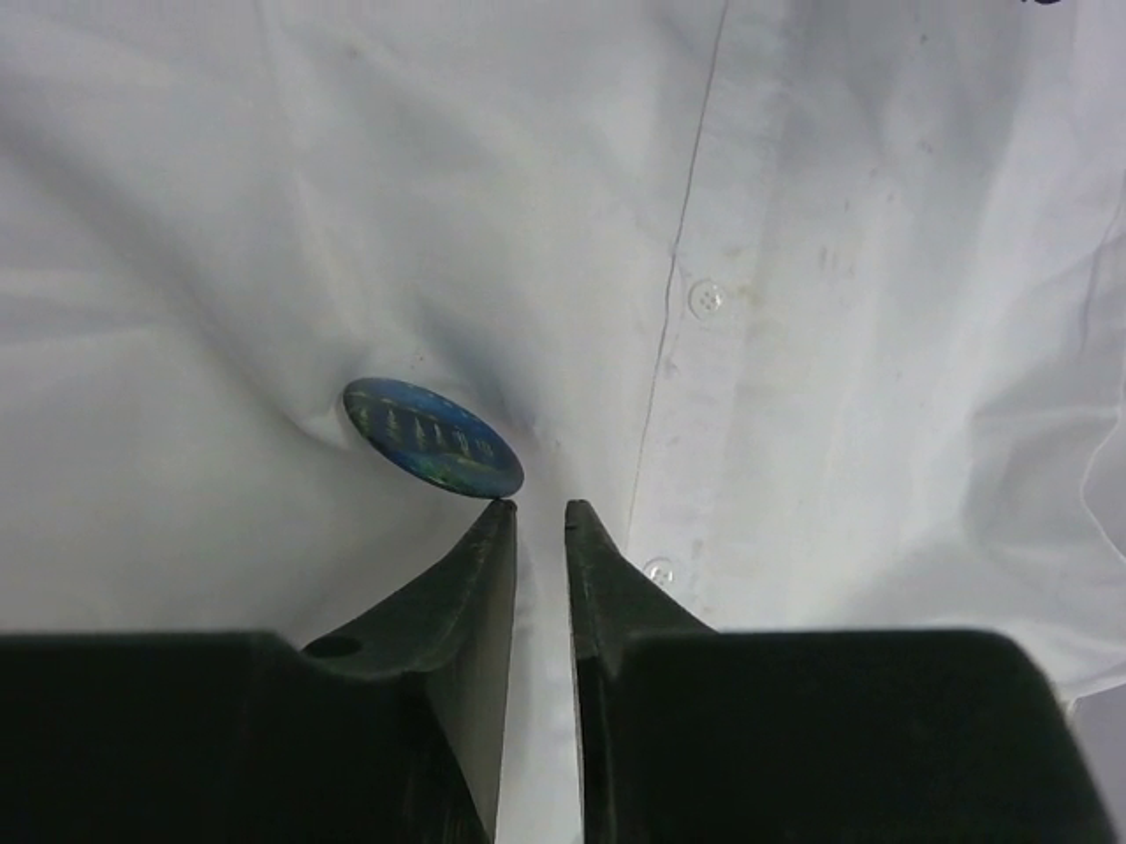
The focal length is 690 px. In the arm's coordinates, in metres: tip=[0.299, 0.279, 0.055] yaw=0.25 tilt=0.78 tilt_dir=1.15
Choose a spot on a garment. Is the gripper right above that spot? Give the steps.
Garment: pixel (767, 268)
Spot straight below the gripper: (514, 499)
Error right in the image: about 0.100 m
Error up in the image: about 0.047 m
Image right, in the arm's axes = (cos(yaw), sin(yaw)) = (cos(0.25), sin(0.25)) = (0.969, 0.247)
Image up, in the arm's axes = (-sin(yaw), cos(yaw)) = (-0.247, 0.969)
Move = error right * image right + error up * image up = 0.100 * (0.969, 0.247) + 0.047 * (-0.247, 0.969) = (0.085, 0.070) m
Goal = tip + move = (0.299, 0.279) + (0.085, 0.070) = (0.384, 0.349) m
Distance to move = sqrt(0.085^2 + 0.070^2) = 0.110 m
Lined up (within 0.02 m)? 0.110 >= 0.02, so no
